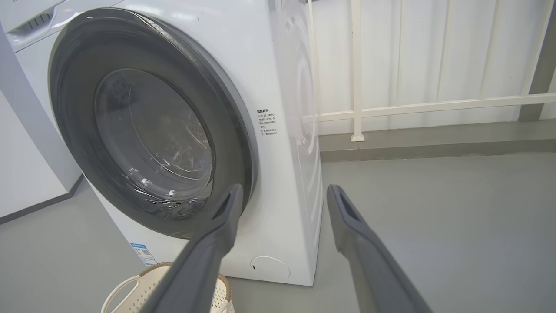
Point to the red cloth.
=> No red cloth in view, so I can't say.
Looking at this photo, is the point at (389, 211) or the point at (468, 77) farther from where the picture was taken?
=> The point at (468, 77).
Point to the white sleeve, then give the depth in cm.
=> I can't tell, because I don't see any white sleeve.
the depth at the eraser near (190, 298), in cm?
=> I don't see the eraser anywhere in the frame.
